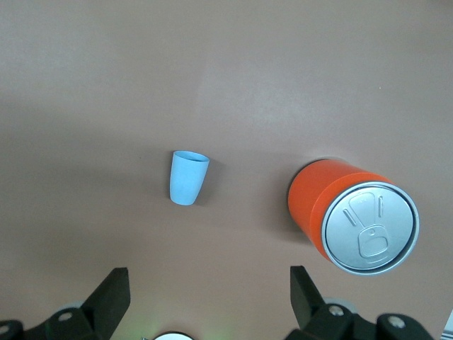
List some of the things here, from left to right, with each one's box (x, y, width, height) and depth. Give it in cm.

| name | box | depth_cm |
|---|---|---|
| blue plastic cup | [170, 151, 40, 54] | 56.8 |
| orange soda can | [288, 159, 132, 117] | 44.5 |

